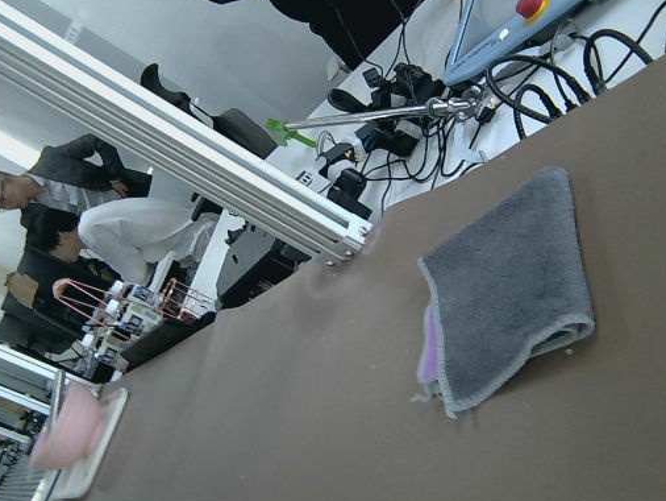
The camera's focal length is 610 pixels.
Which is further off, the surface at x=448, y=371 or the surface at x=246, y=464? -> surface at x=246, y=464
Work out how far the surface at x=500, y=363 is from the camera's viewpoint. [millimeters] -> 344
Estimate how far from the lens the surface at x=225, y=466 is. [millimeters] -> 639
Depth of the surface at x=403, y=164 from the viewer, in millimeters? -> 877
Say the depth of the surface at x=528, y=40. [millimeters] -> 682
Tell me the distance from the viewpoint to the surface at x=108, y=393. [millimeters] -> 1426
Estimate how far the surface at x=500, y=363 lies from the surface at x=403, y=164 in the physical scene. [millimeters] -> 565
